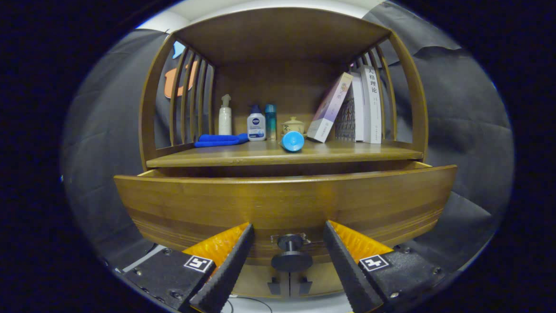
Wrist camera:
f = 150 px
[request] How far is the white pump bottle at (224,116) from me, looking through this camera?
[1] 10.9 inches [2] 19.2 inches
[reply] [2]
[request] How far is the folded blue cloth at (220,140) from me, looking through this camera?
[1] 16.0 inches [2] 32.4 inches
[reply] [1]
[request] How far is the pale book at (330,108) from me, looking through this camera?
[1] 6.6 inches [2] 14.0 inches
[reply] [2]
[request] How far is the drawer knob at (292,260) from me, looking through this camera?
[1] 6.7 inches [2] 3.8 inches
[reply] [2]
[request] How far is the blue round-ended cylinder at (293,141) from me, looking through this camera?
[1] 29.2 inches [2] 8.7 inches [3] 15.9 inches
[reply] [2]
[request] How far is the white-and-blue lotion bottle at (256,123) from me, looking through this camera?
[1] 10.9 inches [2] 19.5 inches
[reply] [2]
